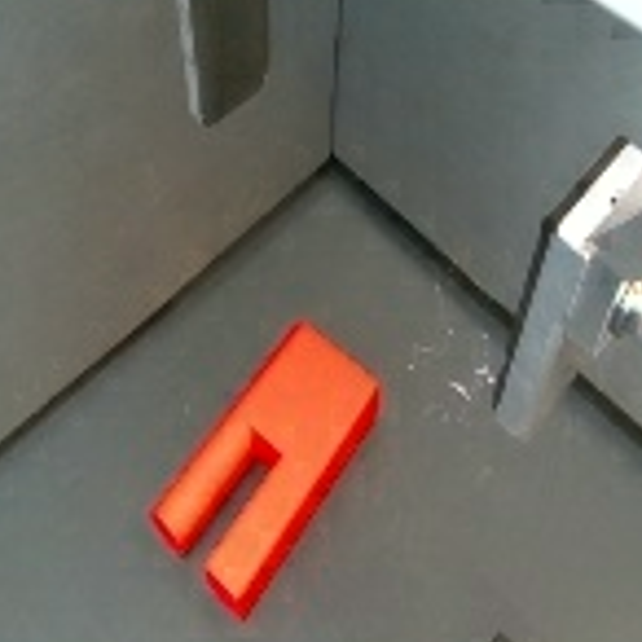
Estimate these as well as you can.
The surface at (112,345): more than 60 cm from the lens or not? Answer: Nope.
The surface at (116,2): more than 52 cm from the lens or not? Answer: Nope.
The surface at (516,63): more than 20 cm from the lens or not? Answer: Yep.
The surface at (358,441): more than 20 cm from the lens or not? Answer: Yep.
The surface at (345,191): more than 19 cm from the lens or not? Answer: Yep.
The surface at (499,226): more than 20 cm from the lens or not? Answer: Yep.
